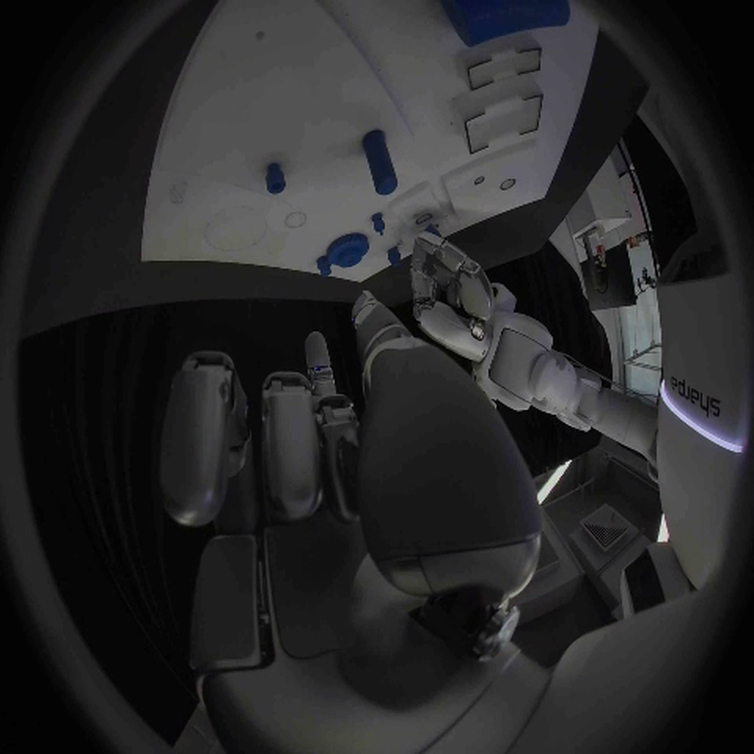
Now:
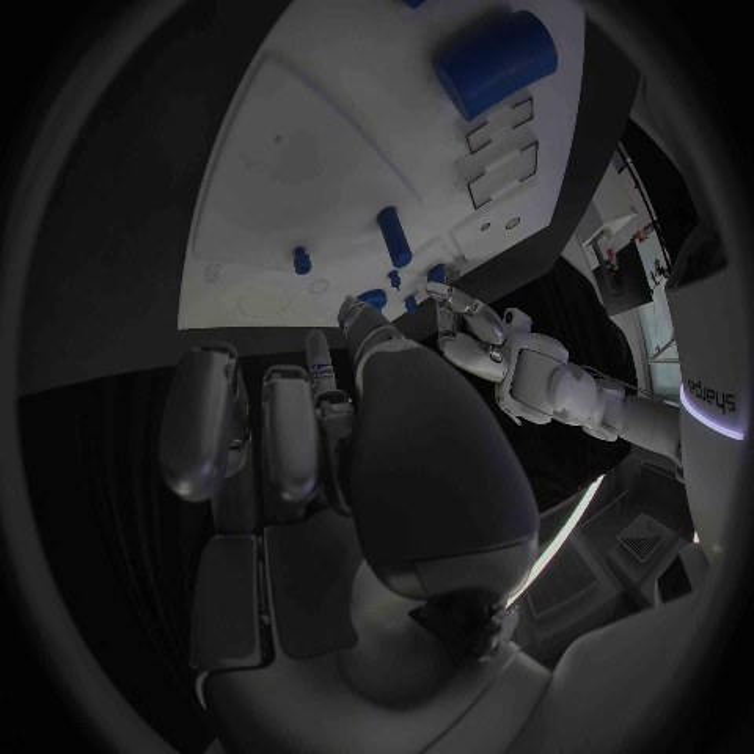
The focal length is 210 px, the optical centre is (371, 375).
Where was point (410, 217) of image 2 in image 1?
[400, 149]
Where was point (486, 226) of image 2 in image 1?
[479, 181]
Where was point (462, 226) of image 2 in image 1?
[455, 175]
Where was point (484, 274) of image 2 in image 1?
[472, 237]
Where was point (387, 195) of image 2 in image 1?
[376, 116]
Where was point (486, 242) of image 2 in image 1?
[478, 199]
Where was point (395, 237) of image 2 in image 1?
[381, 163]
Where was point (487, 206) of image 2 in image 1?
[483, 154]
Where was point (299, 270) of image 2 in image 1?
[271, 189]
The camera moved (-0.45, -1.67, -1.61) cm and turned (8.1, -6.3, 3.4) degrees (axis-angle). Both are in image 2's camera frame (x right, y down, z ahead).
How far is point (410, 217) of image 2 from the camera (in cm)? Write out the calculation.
Same point in image 1: (400, 149)
Lens distortion: too large to triangulate
Depth by eye ≈ 16.1 cm
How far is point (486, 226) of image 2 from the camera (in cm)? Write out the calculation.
Same point in image 1: (479, 181)
Lens distortion: too large to triangulate
Depth by eye ≈ 21.3 cm
